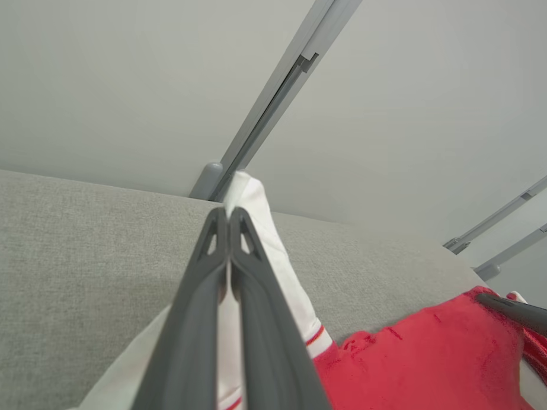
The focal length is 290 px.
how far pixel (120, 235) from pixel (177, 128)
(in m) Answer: That's roughly 0.334 m.
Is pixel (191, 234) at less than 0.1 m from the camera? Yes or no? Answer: No
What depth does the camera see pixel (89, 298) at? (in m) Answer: Close to 0.167 m.
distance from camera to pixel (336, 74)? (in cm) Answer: 53.2 cm or so.
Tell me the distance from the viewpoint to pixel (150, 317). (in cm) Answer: Around 18.0 cm.
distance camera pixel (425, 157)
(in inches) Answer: Pixel (425, 157) sits about 31.5 in away.
